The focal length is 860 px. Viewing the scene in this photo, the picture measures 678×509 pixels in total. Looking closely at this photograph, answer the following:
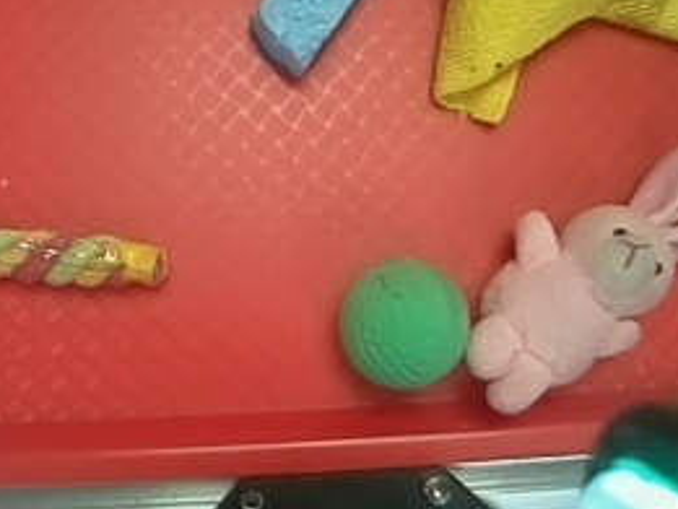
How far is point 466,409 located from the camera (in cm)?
28.2

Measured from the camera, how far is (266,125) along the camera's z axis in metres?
0.29

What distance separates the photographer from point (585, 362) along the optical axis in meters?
0.27

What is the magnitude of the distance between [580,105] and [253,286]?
13.0 cm

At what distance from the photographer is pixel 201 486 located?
0.935 feet

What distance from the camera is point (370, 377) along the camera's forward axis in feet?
0.87

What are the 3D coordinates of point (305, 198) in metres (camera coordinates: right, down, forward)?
(-0.011, -0.019, 0.291)

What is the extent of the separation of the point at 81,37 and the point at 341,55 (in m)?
0.09

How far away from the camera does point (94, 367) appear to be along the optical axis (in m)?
0.28

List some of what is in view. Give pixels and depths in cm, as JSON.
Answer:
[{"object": "ball", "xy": [403, 320], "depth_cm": 25.8}]

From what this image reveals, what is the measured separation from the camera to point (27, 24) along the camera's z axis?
287 millimetres

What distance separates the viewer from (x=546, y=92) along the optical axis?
11.83 inches

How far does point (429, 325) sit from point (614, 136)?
0.10 m

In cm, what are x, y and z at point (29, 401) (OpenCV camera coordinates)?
(-10.3, 4.9, 28.1)

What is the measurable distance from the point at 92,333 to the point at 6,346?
0.096 ft
